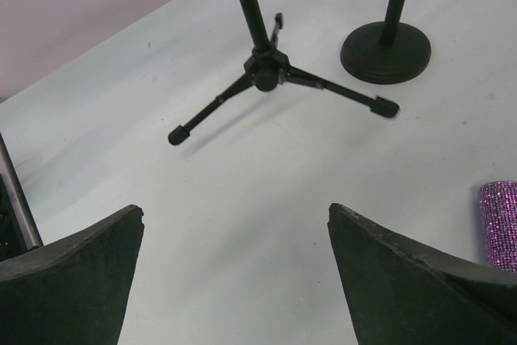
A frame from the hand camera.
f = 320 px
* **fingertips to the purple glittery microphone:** 249 mm
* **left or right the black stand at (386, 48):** right
